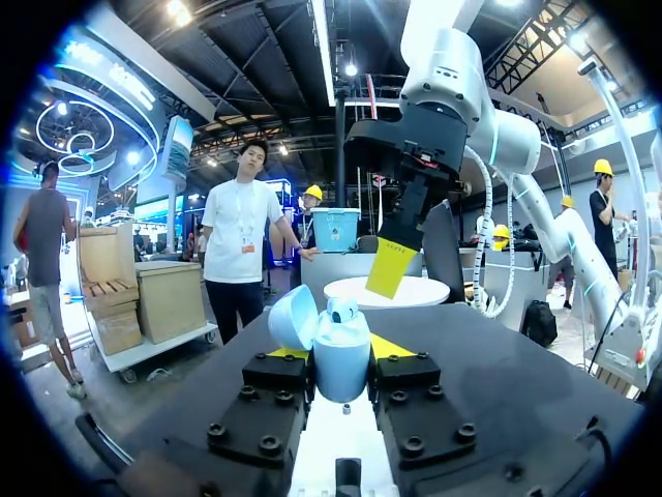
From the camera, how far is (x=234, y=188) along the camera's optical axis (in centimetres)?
108.3

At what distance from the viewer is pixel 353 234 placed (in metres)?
1.540

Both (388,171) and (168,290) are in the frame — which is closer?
(388,171)

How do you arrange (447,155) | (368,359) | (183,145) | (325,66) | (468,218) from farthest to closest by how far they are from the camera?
(468,218)
(183,145)
(325,66)
(447,155)
(368,359)

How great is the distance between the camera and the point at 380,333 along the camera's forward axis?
48.6 cm

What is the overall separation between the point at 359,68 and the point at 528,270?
3.149 metres

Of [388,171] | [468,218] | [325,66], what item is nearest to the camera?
[388,171]

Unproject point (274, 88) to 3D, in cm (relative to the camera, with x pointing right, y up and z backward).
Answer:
(-144.3, 359.2, -358.6)

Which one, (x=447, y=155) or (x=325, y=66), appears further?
(x=325, y=66)

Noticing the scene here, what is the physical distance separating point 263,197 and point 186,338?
1180 millimetres

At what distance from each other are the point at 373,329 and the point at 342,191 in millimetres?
2671

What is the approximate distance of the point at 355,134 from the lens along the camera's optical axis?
176mm

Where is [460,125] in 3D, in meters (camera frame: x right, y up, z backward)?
(0.112, 0.119, -0.155)

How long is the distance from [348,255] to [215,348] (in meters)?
1.354

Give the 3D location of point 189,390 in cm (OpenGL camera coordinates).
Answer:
(-22.7, -20.7, -21.9)

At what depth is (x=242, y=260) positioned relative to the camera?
3.621ft

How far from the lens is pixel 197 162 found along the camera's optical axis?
526.1 centimetres

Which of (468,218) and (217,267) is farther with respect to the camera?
(468,218)

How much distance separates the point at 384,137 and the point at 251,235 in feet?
3.610

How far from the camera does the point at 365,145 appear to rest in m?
0.179

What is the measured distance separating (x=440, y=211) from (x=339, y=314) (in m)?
1.059

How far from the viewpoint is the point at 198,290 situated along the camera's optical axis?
4.700ft

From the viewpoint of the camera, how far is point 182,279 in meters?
1.299
